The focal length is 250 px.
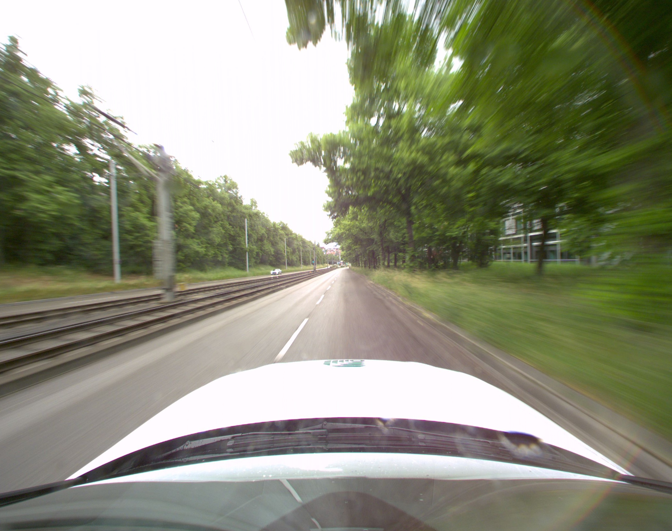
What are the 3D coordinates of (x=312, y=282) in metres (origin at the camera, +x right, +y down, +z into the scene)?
(-2.69, 1.71, 23.51)

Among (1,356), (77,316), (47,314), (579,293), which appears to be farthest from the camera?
(47,314)

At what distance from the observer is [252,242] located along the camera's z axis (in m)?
57.1

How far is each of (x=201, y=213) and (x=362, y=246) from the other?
2491 cm

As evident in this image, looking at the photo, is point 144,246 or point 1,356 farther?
point 144,246

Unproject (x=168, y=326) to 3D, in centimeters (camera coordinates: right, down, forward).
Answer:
(-413, 148, 603)

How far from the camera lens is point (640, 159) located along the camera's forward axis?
3048mm

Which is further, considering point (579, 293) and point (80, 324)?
point (80, 324)

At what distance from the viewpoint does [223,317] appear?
7721 millimetres

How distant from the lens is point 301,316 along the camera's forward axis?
758cm

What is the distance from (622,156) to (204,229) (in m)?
43.9

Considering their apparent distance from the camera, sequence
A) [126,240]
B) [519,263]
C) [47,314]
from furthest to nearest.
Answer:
[519,263] → [126,240] → [47,314]

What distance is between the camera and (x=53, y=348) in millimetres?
4456

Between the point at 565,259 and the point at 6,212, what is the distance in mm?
49510

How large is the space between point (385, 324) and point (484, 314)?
2.47 metres

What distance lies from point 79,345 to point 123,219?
23469 mm

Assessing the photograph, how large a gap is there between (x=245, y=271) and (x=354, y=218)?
3317 centimetres

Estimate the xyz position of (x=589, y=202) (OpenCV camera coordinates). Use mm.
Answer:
(11628, -2857, 11773)

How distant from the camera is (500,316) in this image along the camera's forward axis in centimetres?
431

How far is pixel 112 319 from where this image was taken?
283 inches

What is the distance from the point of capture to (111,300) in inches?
548

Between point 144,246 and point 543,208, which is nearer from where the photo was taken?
point 543,208

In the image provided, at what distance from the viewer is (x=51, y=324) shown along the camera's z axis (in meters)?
7.41
